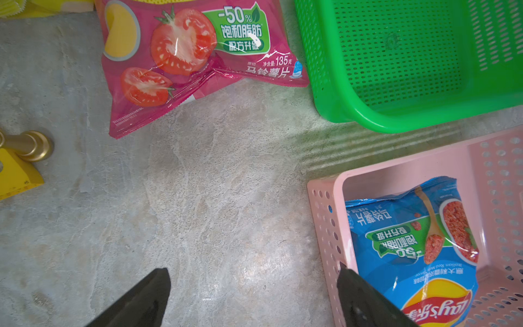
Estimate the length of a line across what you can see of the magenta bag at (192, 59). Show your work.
Actual span ≈ 16.2 cm
Edges: (103, 69), (289, 49)
Span in pixels = √((289 - 103)² + (69 - 49)²) = 187 px
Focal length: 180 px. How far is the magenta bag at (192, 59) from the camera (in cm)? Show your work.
Distance = focal length × actual span / span in pixels = 180 × 16.2 / 187 = 15.6 cm
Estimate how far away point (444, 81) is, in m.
0.31
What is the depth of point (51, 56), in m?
0.20
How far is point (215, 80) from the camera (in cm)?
19.7
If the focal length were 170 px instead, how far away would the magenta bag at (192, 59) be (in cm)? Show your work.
Distance = focal length × actual span / span in pixels = 170 × 16.2 / 187 = 14.7 cm
